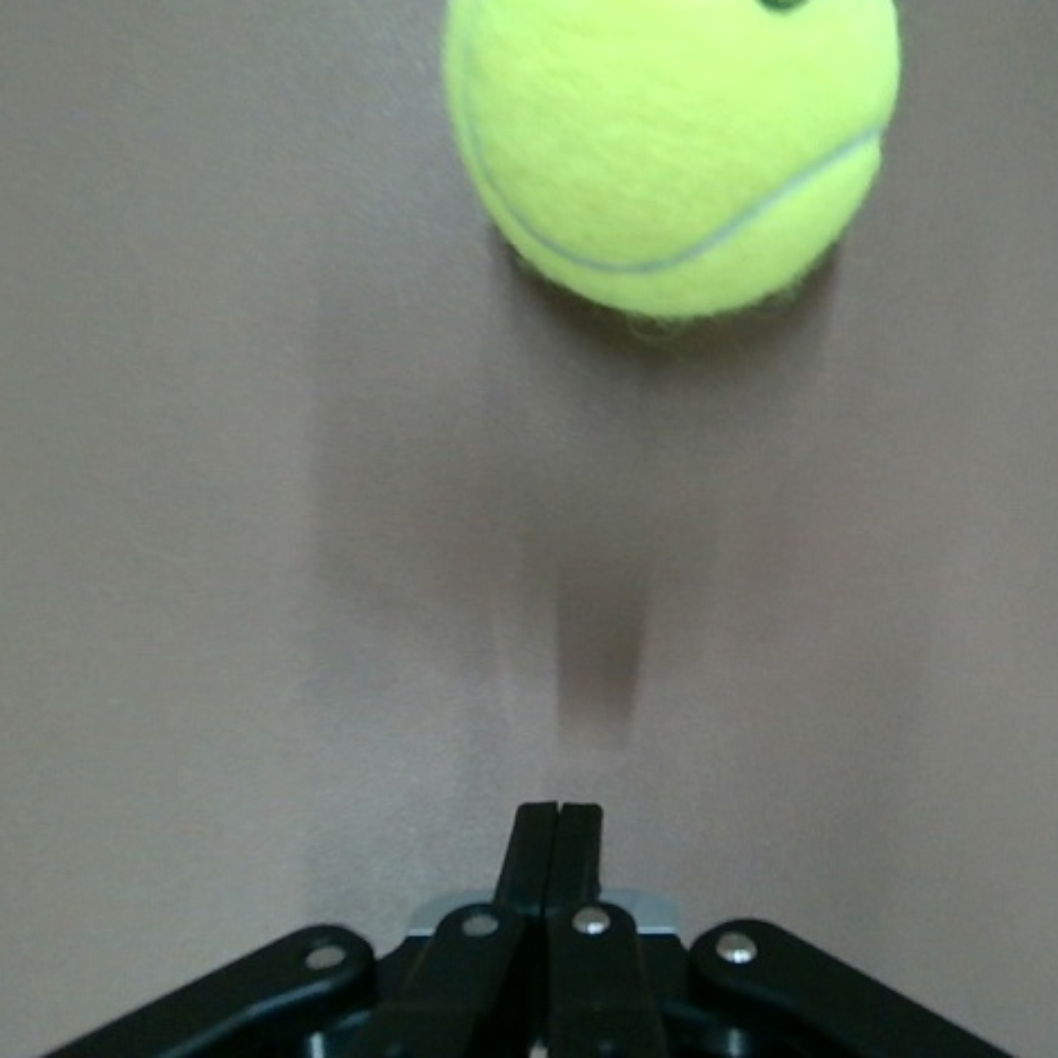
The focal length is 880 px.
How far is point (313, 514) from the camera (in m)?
0.162
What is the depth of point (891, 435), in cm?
16.5
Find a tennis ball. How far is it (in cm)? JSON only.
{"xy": [670, 132], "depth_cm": 10.2}
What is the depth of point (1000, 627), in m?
0.173
